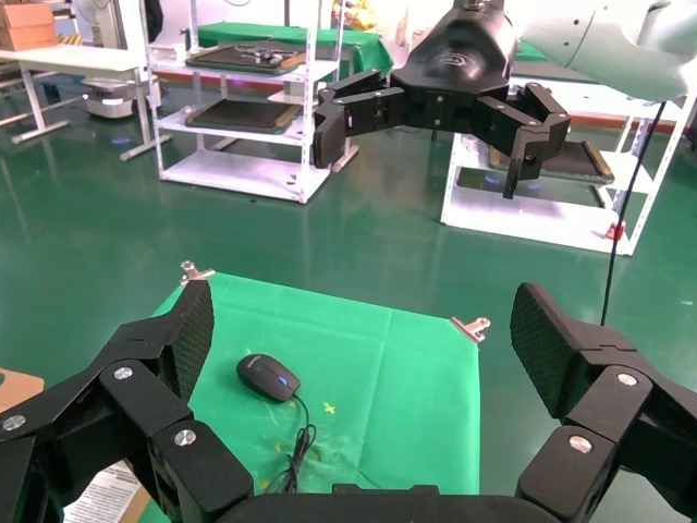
i need the depth for point (x=306, y=352)
Answer:
82.3 cm.
Is the distance from the camera to point (x=376, y=360) smaller than the distance from the camera to point (x=272, y=449)? Write 1 for yes and 0 for no.
Answer:
0
How much distance lies between point (x=376, y=360) and point (x=272, y=449), point to point?
Answer:
24.6 cm.
Length of the straight line joining point (x=383, y=458) and point (x=459, y=470)?
Answer:
10.5 cm.
Estimate the real-world distance between point (x=317, y=406) and point (x=306, y=352).
Answer:
12.2 cm.
